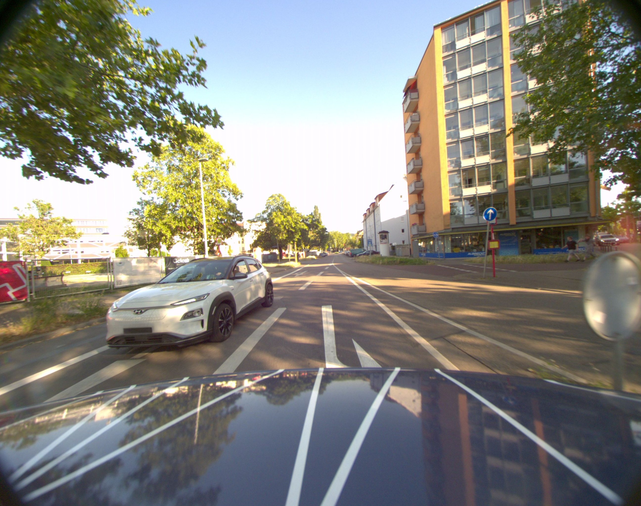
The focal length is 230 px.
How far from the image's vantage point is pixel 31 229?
21374mm

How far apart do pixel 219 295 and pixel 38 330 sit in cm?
510

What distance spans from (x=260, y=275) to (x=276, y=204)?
147 feet

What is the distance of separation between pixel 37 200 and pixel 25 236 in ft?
13.6

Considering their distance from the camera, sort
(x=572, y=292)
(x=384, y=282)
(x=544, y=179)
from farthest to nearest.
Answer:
1. (x=544, y=179)
2. (x=384, y=282)
3. (x=572, y=292)

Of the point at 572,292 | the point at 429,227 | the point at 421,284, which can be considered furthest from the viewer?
the point at 429,227

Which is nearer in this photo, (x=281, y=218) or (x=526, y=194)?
(x=526, y=194)

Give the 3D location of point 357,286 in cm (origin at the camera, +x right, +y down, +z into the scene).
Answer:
(157, 137, 989)

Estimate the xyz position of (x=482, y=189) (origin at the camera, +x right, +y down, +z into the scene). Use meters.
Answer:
(14.78, -6.08, 20.74)

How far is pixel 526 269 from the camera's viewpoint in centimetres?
1326

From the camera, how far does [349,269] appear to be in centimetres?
2011

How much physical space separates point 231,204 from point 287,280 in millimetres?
10569

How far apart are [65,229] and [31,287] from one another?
22887 mm

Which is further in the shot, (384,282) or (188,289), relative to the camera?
(384,282)

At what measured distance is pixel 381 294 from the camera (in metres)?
8.12

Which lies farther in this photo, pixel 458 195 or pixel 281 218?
pixel 281 218

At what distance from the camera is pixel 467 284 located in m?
10.0

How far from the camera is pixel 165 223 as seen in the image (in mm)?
17578

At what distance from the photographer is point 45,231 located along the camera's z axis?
857 inches

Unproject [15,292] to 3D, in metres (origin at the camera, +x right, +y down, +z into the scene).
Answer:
(-10.97, 1.32, 8.07)

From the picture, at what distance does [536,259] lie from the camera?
53.3ft

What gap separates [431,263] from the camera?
19.4 meters

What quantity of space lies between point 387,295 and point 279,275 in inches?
493
